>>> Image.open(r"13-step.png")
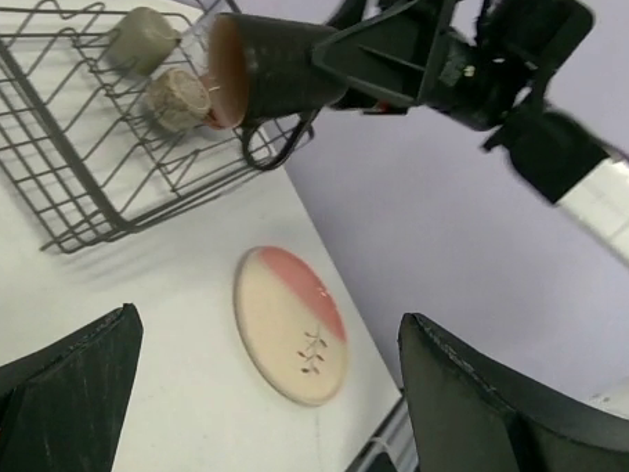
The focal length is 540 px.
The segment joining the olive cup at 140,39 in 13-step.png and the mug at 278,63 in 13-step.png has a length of 33.7 cm.
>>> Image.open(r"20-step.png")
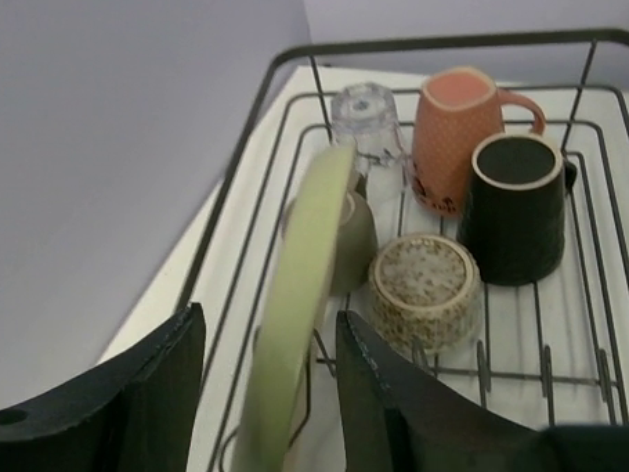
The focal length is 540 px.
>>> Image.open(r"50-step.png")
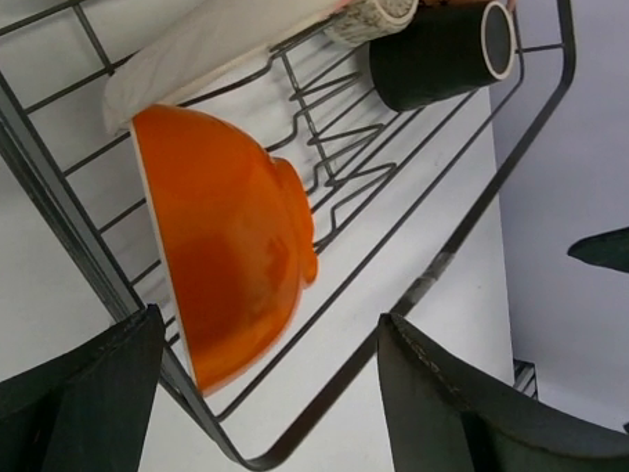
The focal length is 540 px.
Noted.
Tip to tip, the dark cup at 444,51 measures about 9.7 cm.
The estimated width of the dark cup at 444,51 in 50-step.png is 6.0 cm.
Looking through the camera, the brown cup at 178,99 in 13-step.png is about 60.1 cm away.
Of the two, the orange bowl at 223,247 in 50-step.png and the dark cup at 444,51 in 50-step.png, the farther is the dark cup.
